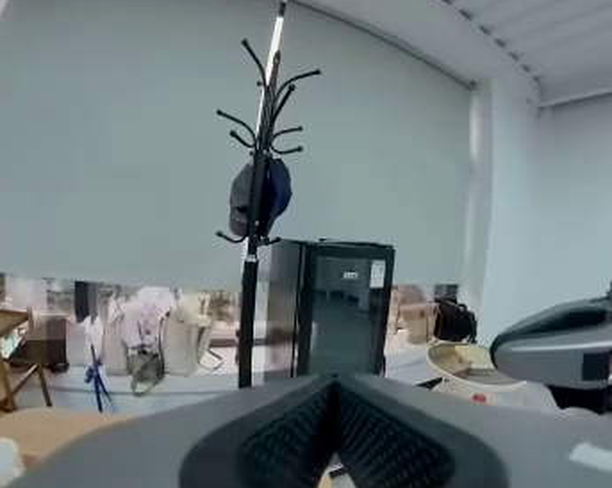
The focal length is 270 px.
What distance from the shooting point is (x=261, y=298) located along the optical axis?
152.5 centimetres

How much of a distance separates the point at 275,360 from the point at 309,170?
3.365ft

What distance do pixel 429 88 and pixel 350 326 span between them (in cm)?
194.5

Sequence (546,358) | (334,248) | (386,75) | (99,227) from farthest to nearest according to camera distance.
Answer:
(386,75)
(99,227)
(334,248)
(546,358)

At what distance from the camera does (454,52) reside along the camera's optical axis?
1.717m

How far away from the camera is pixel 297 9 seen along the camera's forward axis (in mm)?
1419

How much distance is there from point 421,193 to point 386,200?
0.343 meters

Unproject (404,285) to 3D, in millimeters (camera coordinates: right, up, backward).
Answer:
(711, -309, -1867)

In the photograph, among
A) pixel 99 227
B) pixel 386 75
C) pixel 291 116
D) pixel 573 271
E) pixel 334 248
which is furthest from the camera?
pixel 573 271

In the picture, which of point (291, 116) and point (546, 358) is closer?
point (546, 358)

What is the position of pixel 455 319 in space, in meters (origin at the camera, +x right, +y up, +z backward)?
(1.103, -0.571, -1.779)

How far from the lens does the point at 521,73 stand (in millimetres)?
1895

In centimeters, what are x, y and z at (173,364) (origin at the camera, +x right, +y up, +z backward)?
(-60.8, -54.3, -112.6)

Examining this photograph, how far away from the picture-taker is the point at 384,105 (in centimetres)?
167.6

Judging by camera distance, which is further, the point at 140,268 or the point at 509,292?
the point at 509,292

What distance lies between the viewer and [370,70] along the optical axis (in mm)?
1623

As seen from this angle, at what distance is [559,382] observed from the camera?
0.115 meters

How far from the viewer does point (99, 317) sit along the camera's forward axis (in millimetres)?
1204

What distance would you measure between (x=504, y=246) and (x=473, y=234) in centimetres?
32.0

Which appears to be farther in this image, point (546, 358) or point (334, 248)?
point (334, 248)

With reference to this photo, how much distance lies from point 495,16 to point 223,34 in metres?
2.057

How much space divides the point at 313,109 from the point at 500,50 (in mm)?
1954

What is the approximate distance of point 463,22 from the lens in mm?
1556
